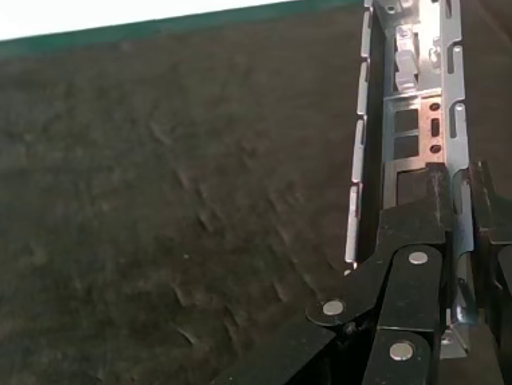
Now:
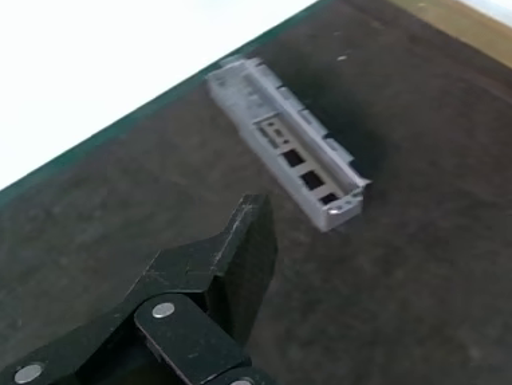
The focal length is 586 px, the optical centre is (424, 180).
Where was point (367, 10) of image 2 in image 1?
[502, 15]
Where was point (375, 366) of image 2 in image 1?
out of view
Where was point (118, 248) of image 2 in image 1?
[23, 201]
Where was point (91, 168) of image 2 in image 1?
[56, 72]
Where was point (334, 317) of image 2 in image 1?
out of view
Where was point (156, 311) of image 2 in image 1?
on the gripper
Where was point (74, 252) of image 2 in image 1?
out of view
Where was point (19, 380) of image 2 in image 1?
on the gripper
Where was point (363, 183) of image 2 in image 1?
hidden
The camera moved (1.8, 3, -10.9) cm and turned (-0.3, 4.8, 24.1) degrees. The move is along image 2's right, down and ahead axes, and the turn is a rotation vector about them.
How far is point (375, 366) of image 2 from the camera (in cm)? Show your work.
Match in image 1: out of view, so can't triangulate
Depth ≈ 27.8 cm
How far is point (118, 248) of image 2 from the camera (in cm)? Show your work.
Match in image 1: (23, 201)
Lens distortion: small
Without the rotation = (23, 201) rotated by (0.3, -4.8, -24.1) degrees = (-5, 382)
Parallax in y = 382 - 248 = 134 px
Pixels from centre = 382 - 180 = 202 px
Depth = (focal length * move down - pixels from centre * move ahead) / parallax = (586 * 3 - 202 * (-10.9)) / 134 = (1758 - (-2201.8)) / 134 = 3959.8 / 134 = 29.6 cm
